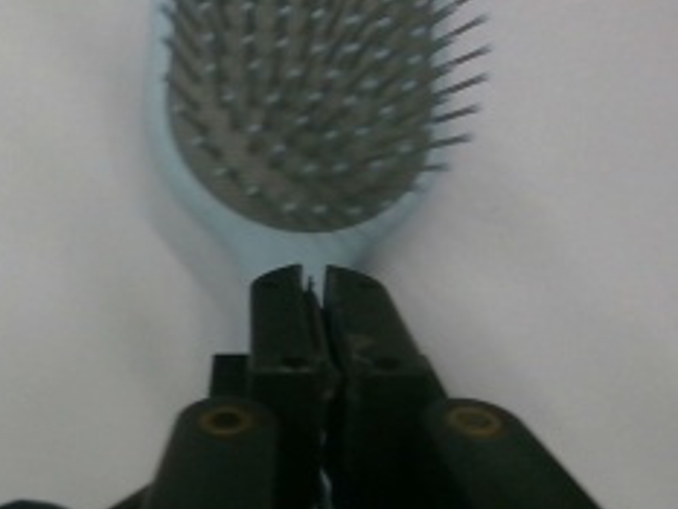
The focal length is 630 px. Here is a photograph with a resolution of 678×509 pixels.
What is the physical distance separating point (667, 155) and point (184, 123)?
0.139 meters

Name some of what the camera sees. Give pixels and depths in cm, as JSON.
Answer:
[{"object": "hairbrush", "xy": [304, 77], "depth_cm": 12.6}]

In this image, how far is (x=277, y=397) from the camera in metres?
0.078

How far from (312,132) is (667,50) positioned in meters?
0.125

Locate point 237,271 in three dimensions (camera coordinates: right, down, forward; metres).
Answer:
(-0.025, 0.004, 0.152)

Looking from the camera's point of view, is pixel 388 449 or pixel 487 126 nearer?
pixel 388 449

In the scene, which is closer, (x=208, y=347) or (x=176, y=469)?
(x=176, y=469)

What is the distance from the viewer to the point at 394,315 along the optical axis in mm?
94

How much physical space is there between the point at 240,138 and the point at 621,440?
126 millimetres

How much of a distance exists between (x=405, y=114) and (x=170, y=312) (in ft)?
0.227

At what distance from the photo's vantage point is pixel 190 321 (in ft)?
0.483

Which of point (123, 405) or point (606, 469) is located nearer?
point (123, 405)

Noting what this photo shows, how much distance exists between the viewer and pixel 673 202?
18.8 centimetres

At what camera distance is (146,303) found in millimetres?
145

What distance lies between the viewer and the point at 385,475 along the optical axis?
0.258 feet

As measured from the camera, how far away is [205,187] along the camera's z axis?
119mm

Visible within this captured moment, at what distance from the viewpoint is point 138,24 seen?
156 millimetres

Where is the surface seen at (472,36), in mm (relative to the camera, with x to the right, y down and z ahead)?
(35, -59, 181)
